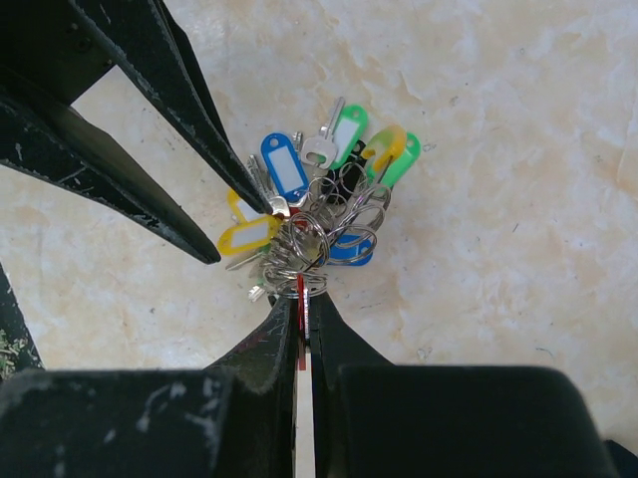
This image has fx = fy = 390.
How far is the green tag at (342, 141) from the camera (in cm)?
27.5
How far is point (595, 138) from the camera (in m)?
0.293
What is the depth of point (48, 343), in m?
0.274
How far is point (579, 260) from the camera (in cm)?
30.2
